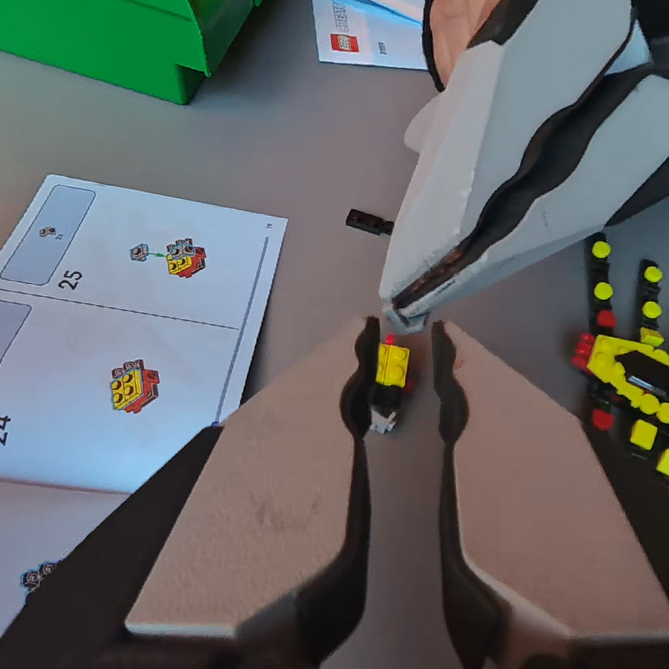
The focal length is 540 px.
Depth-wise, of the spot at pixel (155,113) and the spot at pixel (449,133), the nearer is the spot at pixel (449,133).
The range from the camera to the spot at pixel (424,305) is 14.2 cm.
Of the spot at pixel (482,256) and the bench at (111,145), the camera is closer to the spot at pixel (482,256).
